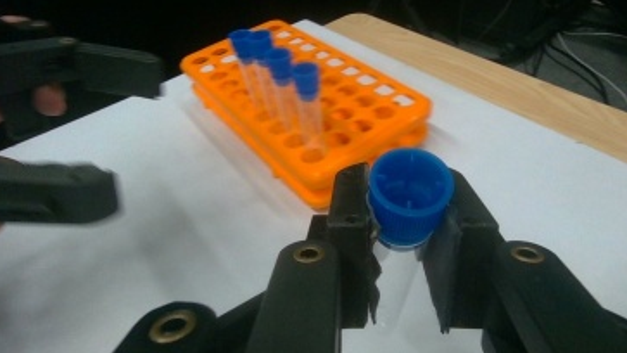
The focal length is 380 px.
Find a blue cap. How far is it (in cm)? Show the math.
Position in the image: (411, 180)
Edge pixels: (411, 149), (411, 246)
Span in the image = 246 − 149 = 97 px
Physical span ≈ 2.3 cm
Distance = focal length × physical span ÷ span in the image = 380 × 2.3 ÷ 97 = 9.0 cm
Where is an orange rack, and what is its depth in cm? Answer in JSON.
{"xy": [375, 111], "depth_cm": 29.7}
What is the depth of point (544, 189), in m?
0.28
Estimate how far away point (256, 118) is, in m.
0.30
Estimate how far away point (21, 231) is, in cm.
30.1
